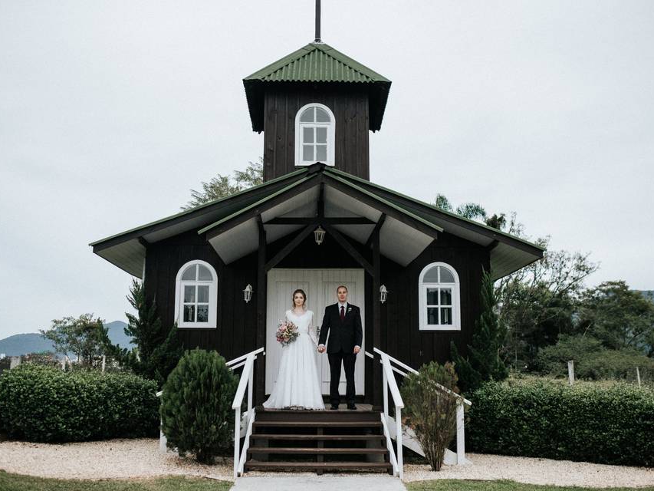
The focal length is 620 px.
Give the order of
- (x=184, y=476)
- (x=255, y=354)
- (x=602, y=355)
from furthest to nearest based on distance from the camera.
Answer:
(x=602, y=355) → (x=255, y=354) → (x=184, y=476)

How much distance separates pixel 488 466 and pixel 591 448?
1.89m

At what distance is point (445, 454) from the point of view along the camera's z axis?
10052mm

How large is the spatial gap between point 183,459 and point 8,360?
1639cm

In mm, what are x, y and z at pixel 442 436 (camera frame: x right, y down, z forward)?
(1691, 2815, 9188)

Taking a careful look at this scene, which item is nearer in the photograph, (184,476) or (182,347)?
(184,476)

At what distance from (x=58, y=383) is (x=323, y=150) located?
763cm

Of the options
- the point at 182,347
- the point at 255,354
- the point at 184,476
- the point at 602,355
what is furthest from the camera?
the point at 602,355

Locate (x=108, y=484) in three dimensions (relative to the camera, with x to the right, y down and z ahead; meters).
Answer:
(-2.61, 2.86, 7.38)

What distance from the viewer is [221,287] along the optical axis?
41.6ft

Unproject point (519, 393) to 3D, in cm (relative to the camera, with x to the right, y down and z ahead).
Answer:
(339, 260, 1102)

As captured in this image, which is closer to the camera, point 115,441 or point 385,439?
point 385,439

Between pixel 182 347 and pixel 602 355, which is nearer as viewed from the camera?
pixel 182 347

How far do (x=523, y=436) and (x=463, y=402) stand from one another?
5.65ft

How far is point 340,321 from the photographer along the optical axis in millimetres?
10195

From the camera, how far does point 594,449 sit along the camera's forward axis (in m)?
10.4

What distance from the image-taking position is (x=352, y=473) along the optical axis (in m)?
8.70

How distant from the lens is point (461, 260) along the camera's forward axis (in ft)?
42.2

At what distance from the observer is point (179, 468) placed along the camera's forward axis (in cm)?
872

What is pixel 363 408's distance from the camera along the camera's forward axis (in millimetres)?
10516

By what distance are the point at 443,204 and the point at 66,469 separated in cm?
2732

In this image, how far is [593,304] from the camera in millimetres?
36660

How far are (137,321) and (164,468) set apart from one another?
13.3 feet
